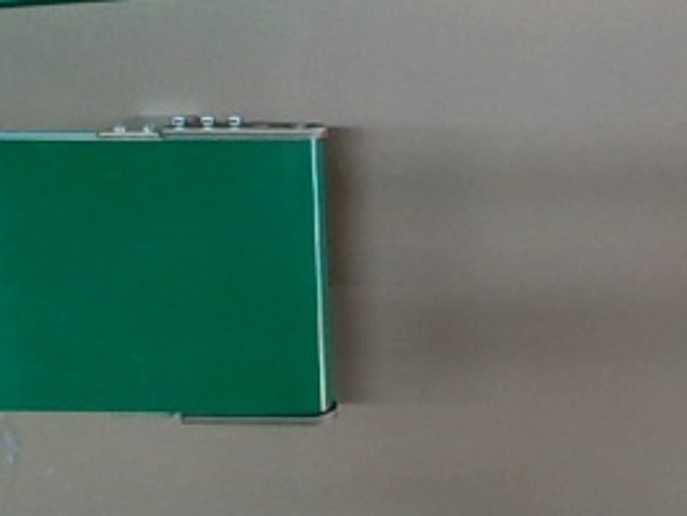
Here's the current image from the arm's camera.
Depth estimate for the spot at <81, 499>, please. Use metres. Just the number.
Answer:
0.67
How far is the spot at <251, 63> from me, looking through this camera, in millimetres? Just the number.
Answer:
577
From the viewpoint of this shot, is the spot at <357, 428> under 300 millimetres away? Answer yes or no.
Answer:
no
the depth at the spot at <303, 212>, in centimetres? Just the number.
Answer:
53
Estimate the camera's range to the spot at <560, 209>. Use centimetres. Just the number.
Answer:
57
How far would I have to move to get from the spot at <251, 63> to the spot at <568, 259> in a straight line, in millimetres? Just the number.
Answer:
212
